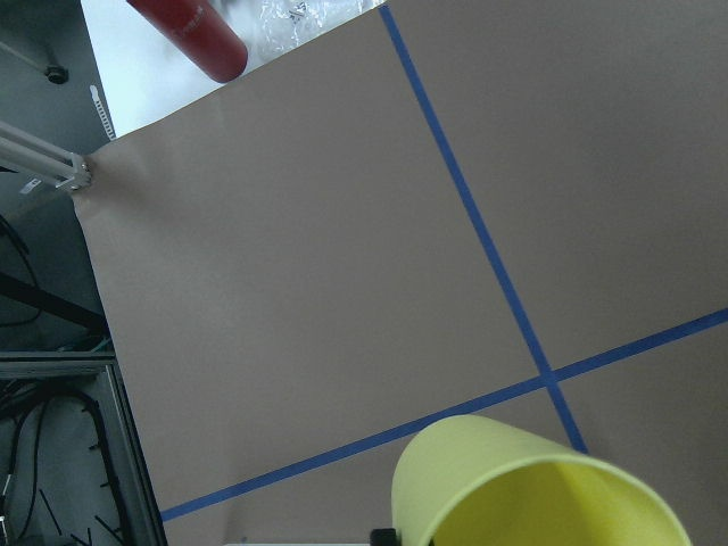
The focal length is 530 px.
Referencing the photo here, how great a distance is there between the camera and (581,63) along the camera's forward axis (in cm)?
48.2

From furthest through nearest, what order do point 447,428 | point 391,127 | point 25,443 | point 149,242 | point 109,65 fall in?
point 25,443 → point 109,65 → point 149,242 → point 391,127 → point 447,428

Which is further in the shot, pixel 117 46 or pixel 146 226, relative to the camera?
pixel 117 46

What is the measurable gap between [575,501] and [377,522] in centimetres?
30.8

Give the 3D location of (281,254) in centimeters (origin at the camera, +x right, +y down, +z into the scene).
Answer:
(-8.4, -2.2, 53.3)

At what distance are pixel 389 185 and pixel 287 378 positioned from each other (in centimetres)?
21.1

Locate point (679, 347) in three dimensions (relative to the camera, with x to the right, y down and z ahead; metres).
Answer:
(0.257, 0.058, 0.431)

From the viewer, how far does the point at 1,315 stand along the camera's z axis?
1674 mm

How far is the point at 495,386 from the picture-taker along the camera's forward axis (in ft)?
1.519

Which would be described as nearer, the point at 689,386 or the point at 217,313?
the point at 689,386

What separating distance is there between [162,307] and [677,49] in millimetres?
550

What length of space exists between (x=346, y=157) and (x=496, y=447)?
40.4cm

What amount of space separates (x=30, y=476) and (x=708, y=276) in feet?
5.340

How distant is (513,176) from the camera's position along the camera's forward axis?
484 mm

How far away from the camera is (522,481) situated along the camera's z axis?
220 mm

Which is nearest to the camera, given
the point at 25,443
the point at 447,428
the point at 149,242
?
the point at 447,428

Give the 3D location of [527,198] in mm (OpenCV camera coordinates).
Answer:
(147, -70, 478)

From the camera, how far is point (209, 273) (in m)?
0.551

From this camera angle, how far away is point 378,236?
51.0cm

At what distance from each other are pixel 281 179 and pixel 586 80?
0.998 ft

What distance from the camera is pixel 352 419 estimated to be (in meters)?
0.492

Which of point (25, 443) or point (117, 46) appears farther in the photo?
point (25, 443)

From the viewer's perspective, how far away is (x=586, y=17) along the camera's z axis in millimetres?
487
